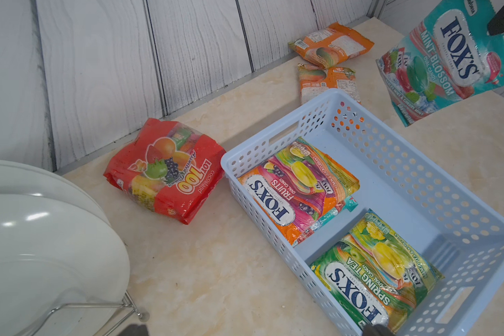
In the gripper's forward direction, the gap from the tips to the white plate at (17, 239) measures 0.088 metres.
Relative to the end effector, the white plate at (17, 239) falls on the left.
